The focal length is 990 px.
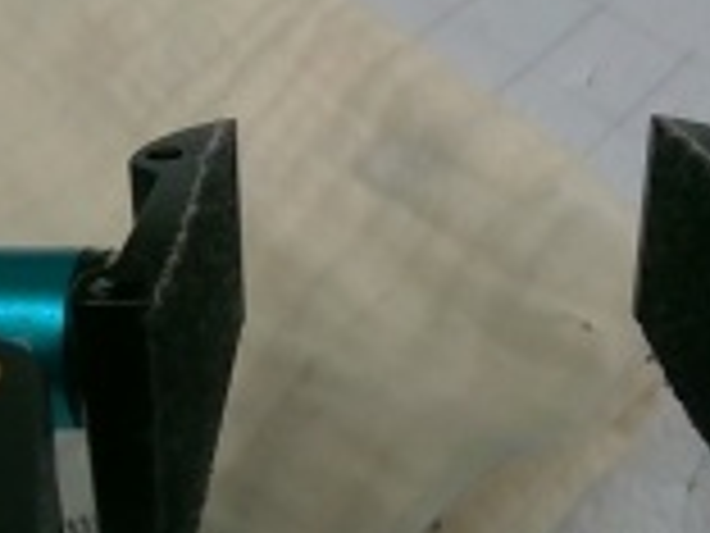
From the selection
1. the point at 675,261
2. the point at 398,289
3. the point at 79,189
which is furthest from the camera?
the point at 79,189

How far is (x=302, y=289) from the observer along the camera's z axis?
116 mm

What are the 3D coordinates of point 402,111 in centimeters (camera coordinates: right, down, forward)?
(0.7, -2.1, 13.4)

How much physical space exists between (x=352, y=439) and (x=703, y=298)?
0.036 meters

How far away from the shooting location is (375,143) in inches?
5.16

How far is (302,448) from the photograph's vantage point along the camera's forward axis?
100 mm

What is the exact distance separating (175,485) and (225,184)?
3.2 centimetres

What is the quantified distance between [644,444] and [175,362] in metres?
0.087

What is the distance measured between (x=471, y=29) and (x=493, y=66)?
0.035 ft

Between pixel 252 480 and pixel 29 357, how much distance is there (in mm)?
36

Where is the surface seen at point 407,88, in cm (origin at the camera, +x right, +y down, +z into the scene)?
(0.7, -2.5, 13.7)

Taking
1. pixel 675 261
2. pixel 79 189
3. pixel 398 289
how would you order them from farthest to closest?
pixel 79 189
pixel 398 289
pixel 675 261

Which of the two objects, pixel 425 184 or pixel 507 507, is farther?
pixel 425 184

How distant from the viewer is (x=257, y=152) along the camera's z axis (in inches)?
5.34

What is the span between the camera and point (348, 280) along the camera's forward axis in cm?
11.5

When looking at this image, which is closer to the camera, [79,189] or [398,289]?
[398,289]

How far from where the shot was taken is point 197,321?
81mm

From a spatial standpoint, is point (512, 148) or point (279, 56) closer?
point (512, 148)

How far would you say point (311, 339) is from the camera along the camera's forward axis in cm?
10.9

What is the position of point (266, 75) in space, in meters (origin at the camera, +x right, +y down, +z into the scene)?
(-0.013, -0.029, 0.147)

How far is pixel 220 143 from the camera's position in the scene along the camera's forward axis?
0.097m

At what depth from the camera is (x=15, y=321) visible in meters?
0.075

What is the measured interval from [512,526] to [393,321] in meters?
0.024
